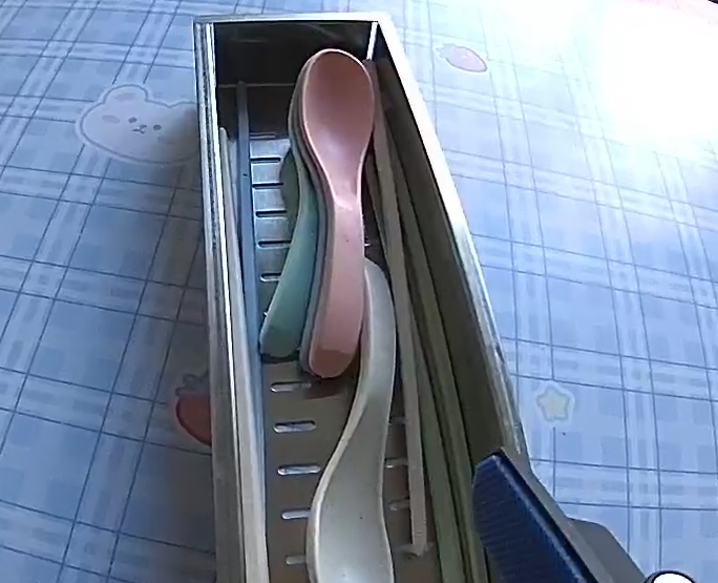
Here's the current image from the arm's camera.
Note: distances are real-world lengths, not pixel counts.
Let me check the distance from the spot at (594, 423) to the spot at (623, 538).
1.9 inches
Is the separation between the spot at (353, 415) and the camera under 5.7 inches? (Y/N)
N
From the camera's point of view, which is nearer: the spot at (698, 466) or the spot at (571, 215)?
the spot at (698, 466)
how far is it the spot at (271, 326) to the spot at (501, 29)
10.5 inches
